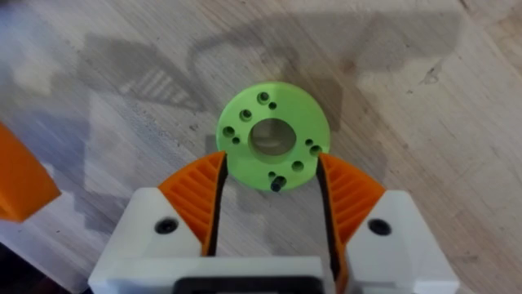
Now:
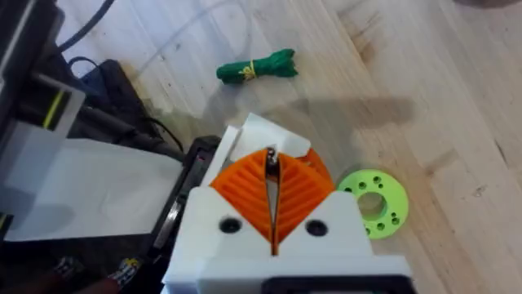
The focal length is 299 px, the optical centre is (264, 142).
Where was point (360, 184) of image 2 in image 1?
[245, 114]
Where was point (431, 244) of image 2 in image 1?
[378, 173]
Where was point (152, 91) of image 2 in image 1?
out of view
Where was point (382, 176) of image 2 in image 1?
[272, 93]
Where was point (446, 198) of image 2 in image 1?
[384, 99]
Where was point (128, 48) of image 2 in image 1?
out of view
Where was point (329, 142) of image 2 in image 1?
[179, 61]
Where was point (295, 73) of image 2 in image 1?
out of view
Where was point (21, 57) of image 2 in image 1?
moved
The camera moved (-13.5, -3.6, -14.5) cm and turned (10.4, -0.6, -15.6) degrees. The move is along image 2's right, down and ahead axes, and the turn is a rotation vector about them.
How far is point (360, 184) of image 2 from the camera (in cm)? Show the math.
Match in image 1: (245, 114)
Lens distortion: small
Without the rotation = (245, 114) rotated by (-10.4, 0.6, 15.6) degrees = (249, 164)
Shift in x = 249 − 360 = -111 px
Pixels from centre = 249 − 264 = -15 px
Depth = (focal length × move right − pixels from centre × move ahead) ÷ shift = (299 × (-13.5) − (-15) × (-14.5)) ÷ (-111) = (-4036.5 − 217.5) ÷ (-111) = -4254 ÷ (-111) = 38.3 cm
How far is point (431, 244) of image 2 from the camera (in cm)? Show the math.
Match in image 1: (378, 173)
Lens distortion: small
Without the rotation = (378, 173) rotated by (-10.4, 0.6, 15.6) degrees = (366, 261)
Shift in x = 366 − 431 = -65 px
Pixels from centre = 366 − 264 = 102 px
Depth = (focal length × move right − pixels from centre × move ahead) ÷ shift = (299 × (-13.5) − 102 × (-14.5)) ÷ (-65) = (-4036.5 − (-1479)) ÷ (-65) = -2557.5 ÷ (-65) = 39.3 cm
